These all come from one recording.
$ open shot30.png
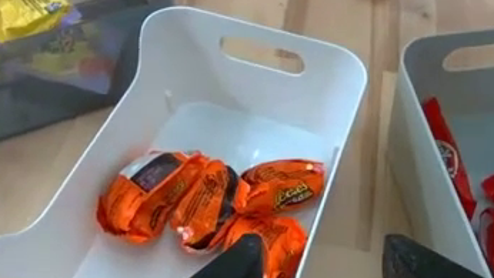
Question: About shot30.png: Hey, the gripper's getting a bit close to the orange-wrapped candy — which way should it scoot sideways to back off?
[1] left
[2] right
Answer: 2

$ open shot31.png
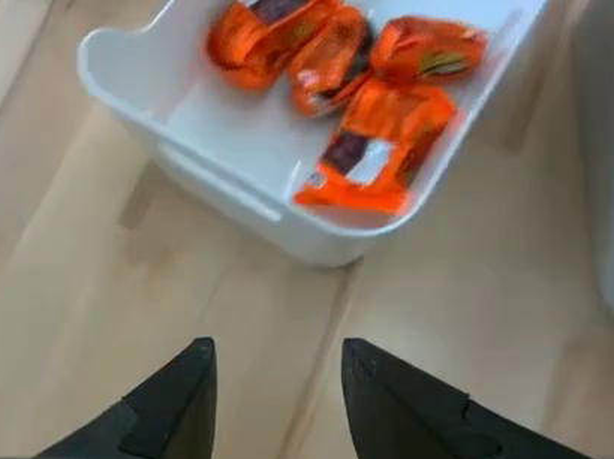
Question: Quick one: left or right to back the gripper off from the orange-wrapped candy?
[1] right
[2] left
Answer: 2

